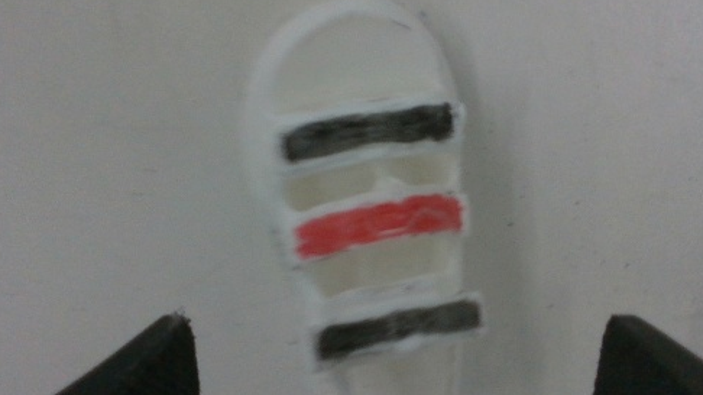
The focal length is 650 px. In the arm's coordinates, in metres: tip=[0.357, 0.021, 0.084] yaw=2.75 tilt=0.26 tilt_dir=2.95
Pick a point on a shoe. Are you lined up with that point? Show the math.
Shoe: pixel (371, 232)
Where the gripper would land: (357, 308)
Offset right in the image ≈ 0.004 m
Offset up in the image ≈ 0.017 m
Image right, in the arm's axes = (cos(yaw), sin(yaw)) = (cos(2.75), sin(2.75)) = (-0.924, 0.382)
Image up, in the arm's axes = (-sin(yaw), cos(yaw)) = (-0.382, -0.924)
Move = offset right · image right + offset up · image up = 0.004 · (-0.924, 0.382) + 0.017 · (-0.382, -0.924) = (-0.010, -0.014) m
Goal = tip + move = (0.357, 0.021) + (-0.010, -0.014) = (0.347, 0.007) m
Length of the move = √((-0.010)² + (-0.014)²) = 0.017 m
Lined up (within 0.02 m)? 0.017 < 0.02, so yes
